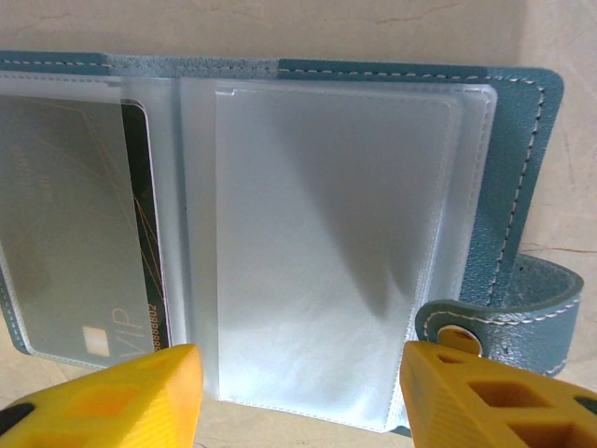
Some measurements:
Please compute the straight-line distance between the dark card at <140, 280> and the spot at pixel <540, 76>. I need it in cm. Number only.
10.9
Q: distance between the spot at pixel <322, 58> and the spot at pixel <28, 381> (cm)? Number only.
16.6
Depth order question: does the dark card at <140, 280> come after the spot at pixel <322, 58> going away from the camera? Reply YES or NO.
YES
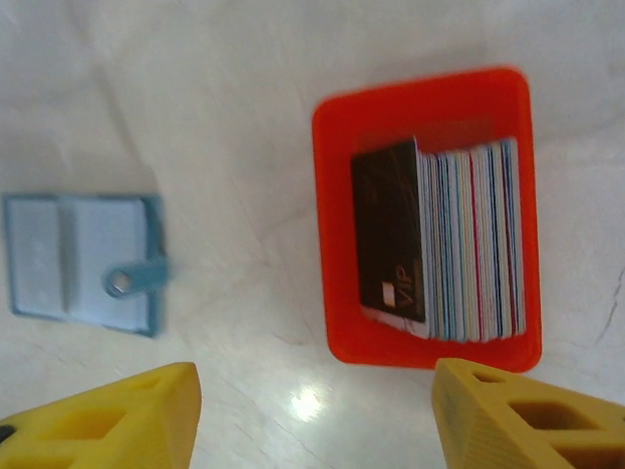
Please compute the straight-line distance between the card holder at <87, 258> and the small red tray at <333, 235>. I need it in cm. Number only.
20.6
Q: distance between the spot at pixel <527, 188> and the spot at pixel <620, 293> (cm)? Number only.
7.7
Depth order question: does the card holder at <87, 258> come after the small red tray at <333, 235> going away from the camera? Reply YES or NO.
YES
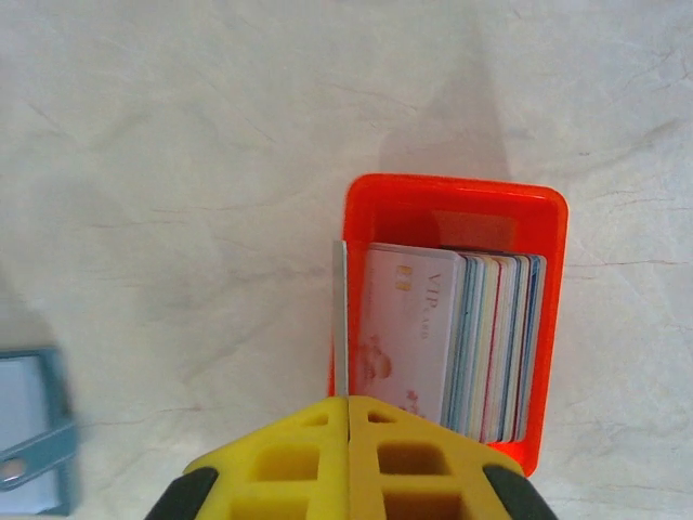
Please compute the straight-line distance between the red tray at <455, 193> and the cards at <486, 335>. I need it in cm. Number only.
6.4
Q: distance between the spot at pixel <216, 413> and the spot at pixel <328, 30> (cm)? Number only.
22.3
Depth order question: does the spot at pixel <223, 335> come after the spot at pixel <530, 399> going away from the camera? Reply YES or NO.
YES
